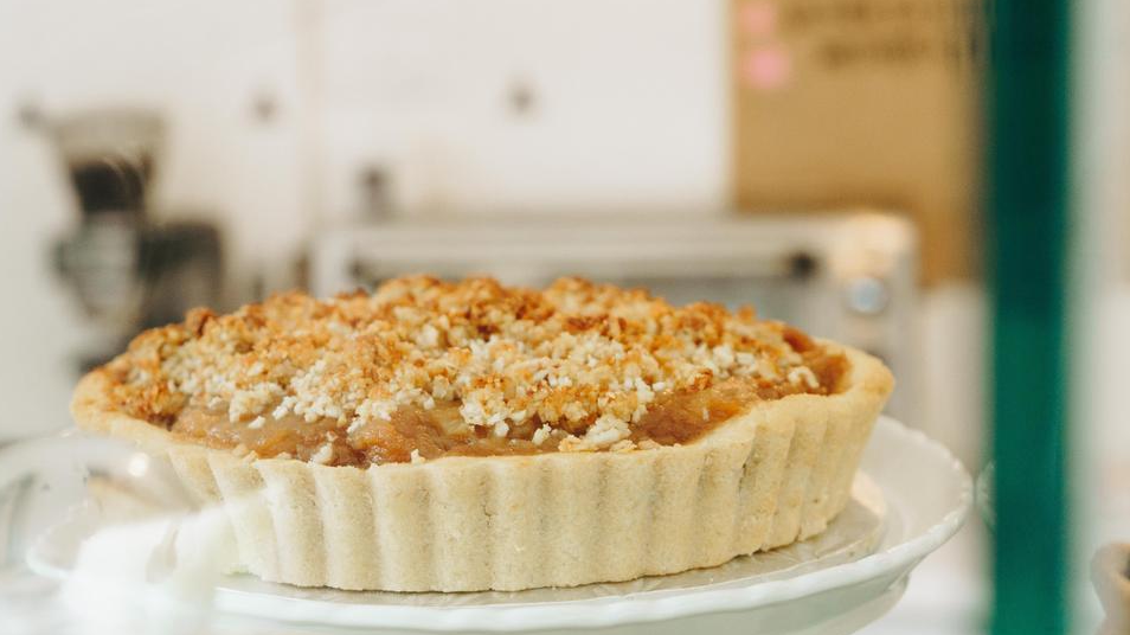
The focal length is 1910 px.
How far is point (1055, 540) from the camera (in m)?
0.446
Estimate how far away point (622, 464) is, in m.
0.602
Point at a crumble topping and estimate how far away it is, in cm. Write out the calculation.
Pixel: (463, 361)
Endpoints: (106, 367), (827, 361)
Size in the image = sqrt((827 - 106)^2 + (367 - 361)^2) = 721 px
True size ≈ 24.1 cm
Depth = focal length * true size / size in the image = 1910 * 24.1 / 721 = 63.8 cm
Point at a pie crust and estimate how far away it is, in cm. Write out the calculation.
Pixel: (532, 501)
Endpoints: (83, 427), (851, 483)
Size in the image = sqrt((851 - 83)^2 + (483 - 427)^2) = 770 px
True size ≈ 24.1 cm
Depth = focal length * true size / size in the image = 1910 * 24.1 / 770 = 59.8 cm
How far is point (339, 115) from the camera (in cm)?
75.0
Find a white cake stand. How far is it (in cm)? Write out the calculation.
Pixel: (666, 607)
Endpoints: (222, 617), (961, 521)
Size in the image = sqrt((961 - 222)^2 + (617 - 521)^2) = 745 px
True size ≈ 20.9 cm
Depth = focal length * true size / size in the image = 1910 * 20.9 / 745 = 53.6 cm
